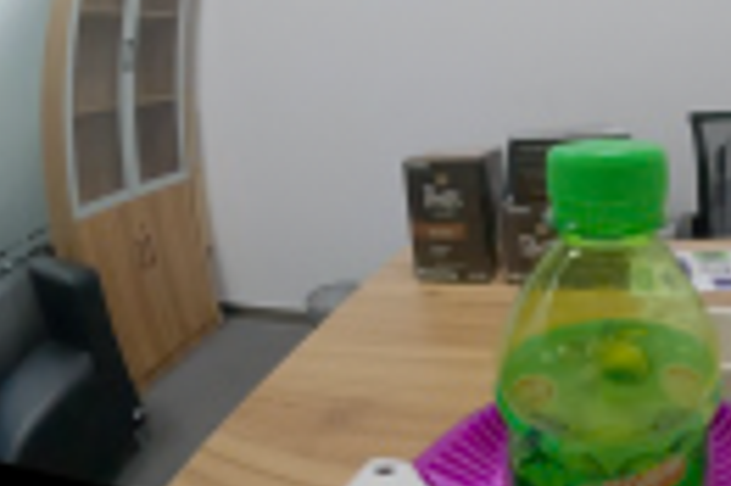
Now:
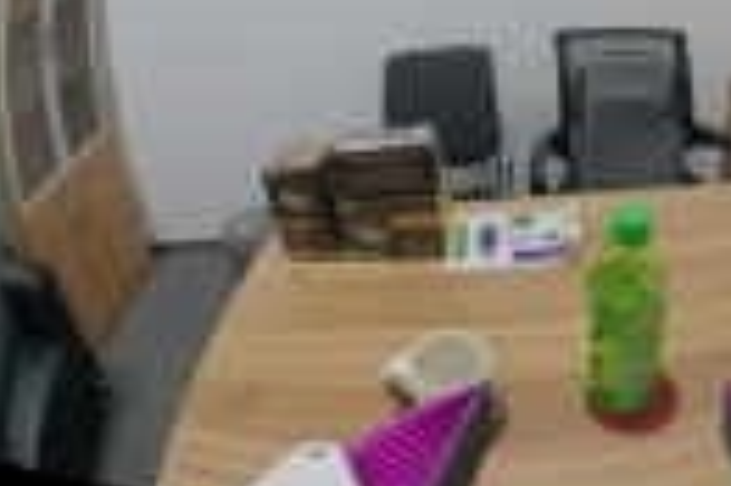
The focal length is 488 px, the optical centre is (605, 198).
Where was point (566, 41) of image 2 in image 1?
[701, 123]
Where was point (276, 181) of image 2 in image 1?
[422, 173]
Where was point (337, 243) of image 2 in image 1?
[489, 262]
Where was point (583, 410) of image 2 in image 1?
out of view
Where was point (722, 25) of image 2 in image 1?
out of view
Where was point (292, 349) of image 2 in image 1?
[425, 364]
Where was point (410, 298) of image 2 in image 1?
hidden
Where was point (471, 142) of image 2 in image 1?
hidden
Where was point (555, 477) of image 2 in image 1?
out of view
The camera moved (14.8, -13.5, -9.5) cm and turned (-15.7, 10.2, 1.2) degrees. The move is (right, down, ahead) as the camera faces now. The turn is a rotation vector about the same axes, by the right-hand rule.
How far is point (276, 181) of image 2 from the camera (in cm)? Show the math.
Same point in image 1: (422, 173)
Lens distortion: too large to triangulate
Estimated depth ≈ 54.5 cm
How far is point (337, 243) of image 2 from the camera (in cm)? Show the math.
Same point in image 1: (489, 262)
Lens distortion: too large to triangulate
Estimated depth ≈ 61.4 cm
